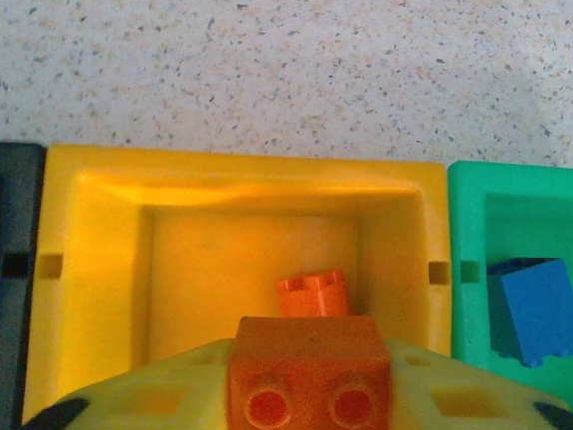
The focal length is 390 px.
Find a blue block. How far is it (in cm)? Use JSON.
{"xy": [537, 308], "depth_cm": 16.6}
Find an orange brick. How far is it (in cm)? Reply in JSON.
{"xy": [308, 363], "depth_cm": 7.4}
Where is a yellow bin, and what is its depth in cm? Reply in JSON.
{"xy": [95, 277], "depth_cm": 12.1}
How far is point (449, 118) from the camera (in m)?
0.208
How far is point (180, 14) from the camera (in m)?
0.197
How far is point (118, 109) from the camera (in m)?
0.189
